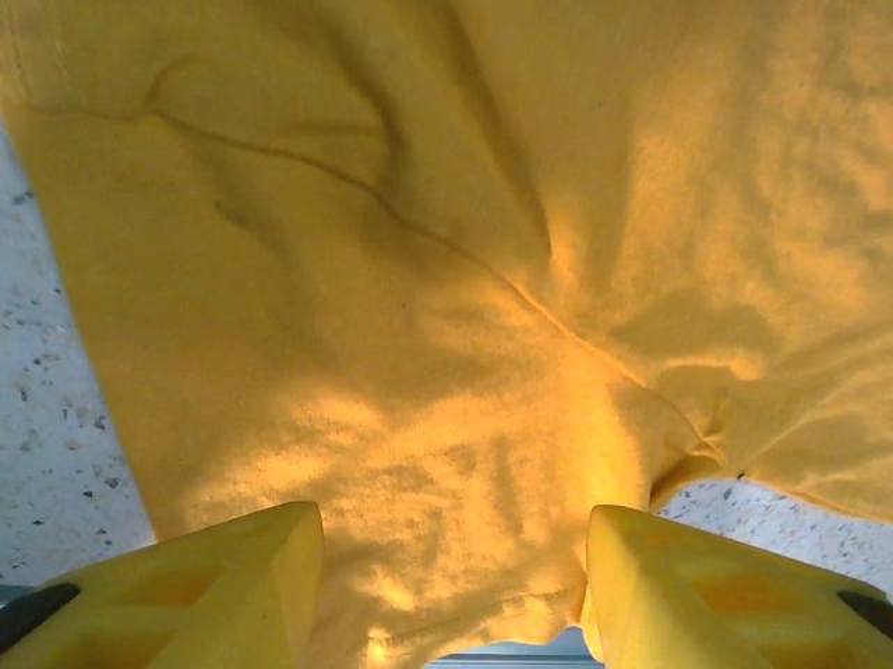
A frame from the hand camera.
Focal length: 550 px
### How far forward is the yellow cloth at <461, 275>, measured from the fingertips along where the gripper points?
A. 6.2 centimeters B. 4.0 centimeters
A

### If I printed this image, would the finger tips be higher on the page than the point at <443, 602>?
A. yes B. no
A

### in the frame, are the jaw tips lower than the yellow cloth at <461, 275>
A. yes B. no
A

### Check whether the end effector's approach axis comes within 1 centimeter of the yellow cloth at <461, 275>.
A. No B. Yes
A

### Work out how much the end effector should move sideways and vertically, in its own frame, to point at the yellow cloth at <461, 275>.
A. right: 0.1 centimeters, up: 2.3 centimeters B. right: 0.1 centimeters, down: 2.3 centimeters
A

